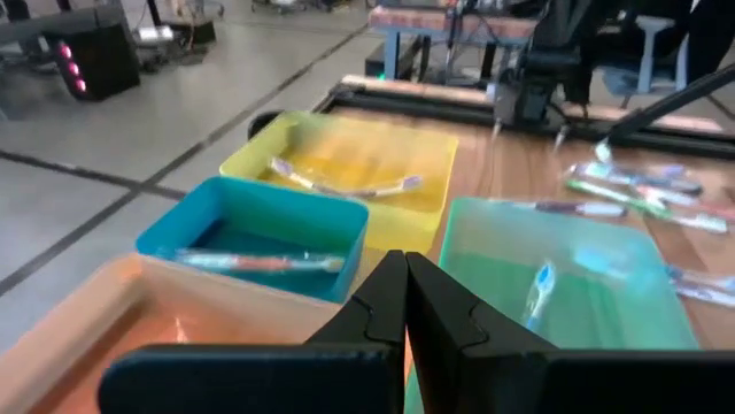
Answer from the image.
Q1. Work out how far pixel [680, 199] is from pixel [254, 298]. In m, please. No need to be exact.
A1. 0.6 m

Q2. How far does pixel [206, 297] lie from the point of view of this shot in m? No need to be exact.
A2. 0.3 m

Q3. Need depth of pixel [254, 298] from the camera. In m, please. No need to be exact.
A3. 0.3 m

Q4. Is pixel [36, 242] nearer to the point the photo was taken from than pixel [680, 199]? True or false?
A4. false

